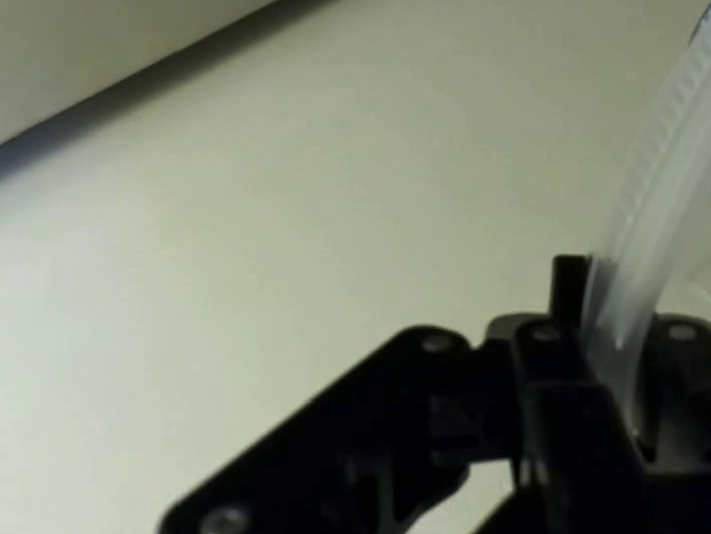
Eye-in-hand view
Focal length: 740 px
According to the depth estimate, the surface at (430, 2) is 82.8 cm from the camera.
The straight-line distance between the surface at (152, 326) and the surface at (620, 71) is 51.6 cm.
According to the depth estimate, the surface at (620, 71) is 73.1 cm from the camera.
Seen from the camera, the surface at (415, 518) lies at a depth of 11.7 cm.
